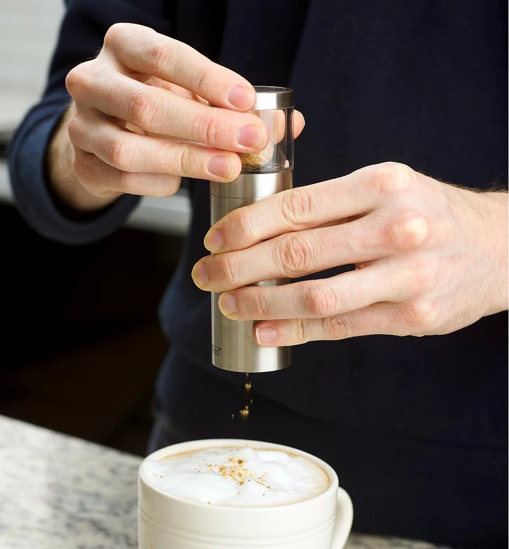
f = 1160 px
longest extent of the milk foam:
82mm.
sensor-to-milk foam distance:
512mm.
